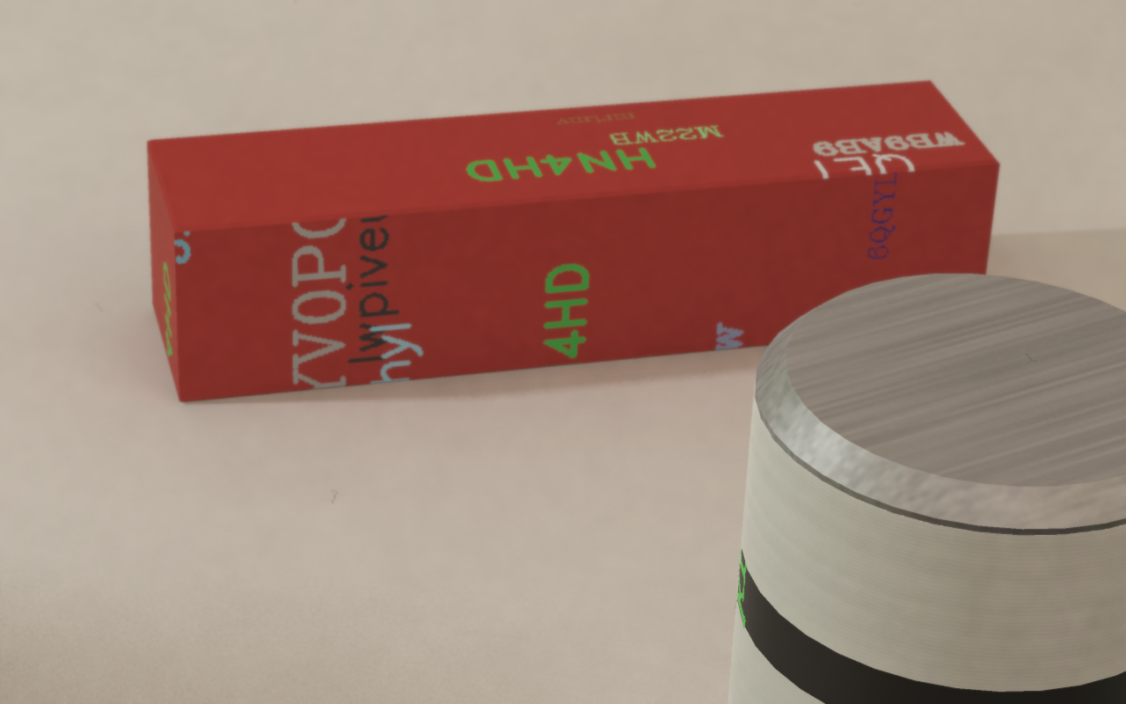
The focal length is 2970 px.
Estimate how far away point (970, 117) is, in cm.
76.9
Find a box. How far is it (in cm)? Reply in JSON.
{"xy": [548, 233], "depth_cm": 63.3}
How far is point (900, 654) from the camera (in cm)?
40.3
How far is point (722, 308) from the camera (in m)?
0.654
